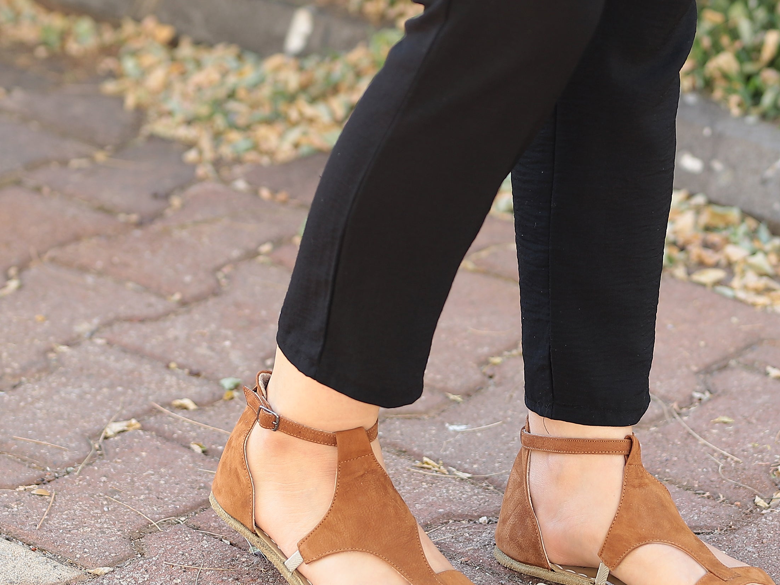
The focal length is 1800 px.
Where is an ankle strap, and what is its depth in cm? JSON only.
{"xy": [288, 424], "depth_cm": 127.6}
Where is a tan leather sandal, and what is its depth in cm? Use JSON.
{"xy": [626, 537], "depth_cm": 133.0}
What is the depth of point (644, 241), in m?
1.29
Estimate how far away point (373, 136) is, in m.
1.15
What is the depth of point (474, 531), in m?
1.45
